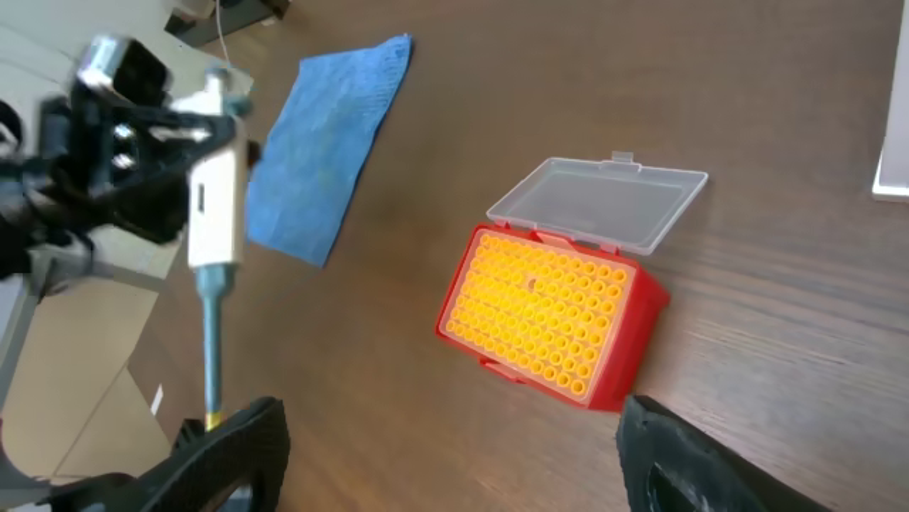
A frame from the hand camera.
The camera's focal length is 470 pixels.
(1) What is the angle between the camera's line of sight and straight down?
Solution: 44°
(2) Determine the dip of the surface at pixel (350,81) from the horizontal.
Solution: 0°
